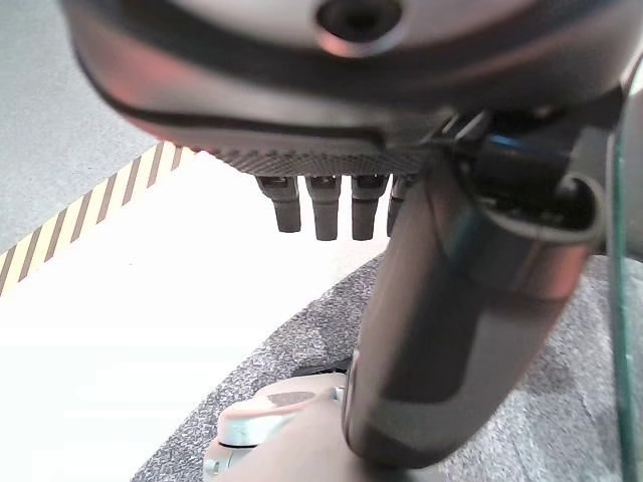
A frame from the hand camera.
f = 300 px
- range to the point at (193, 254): 61.1 cm
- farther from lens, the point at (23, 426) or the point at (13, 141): The point at (13, 141)
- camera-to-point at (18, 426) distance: 52.6 cm
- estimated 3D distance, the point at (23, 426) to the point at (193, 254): 41.0 cm
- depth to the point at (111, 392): 54.1 cm
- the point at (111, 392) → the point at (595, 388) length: 84.4 cm
